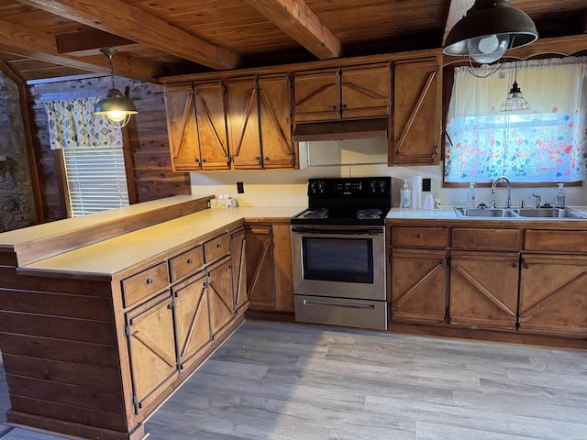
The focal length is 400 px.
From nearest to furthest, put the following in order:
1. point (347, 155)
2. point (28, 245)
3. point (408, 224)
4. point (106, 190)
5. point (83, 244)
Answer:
point (28, 245) → point (83, 244) → point (408, 224) → point (347, 155) → point (106, 190)

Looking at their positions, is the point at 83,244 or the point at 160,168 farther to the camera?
the point at 160,168

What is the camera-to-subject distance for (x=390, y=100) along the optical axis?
10.5 feet

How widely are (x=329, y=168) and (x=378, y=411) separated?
2.13m

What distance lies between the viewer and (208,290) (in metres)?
2.91

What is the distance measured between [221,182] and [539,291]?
9.61ft

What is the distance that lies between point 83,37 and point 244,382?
260 centimetres

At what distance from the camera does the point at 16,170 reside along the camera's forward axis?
4.49 metres

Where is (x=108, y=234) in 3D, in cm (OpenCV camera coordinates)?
(-127, 10, 275)

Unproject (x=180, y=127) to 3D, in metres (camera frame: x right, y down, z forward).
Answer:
(-1.06, -0.87, 3.77)

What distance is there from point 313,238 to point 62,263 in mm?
1796

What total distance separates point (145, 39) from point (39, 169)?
117 inches

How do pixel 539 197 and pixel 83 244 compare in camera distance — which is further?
pixel 539 197

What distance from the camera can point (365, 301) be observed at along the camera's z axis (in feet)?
10.6

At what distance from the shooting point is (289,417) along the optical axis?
7.60 feet

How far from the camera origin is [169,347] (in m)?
2.47

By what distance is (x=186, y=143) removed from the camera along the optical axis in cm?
378

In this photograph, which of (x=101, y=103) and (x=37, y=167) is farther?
(x=37, y=167)

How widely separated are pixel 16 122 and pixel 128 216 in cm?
265

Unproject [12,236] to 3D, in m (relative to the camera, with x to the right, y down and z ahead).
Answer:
(-1.60, 0.10, 2.28)

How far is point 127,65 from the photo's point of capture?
135 inches

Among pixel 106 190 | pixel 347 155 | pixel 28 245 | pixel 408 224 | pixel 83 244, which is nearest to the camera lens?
pixel 28 245

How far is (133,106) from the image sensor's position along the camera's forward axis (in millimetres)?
3045
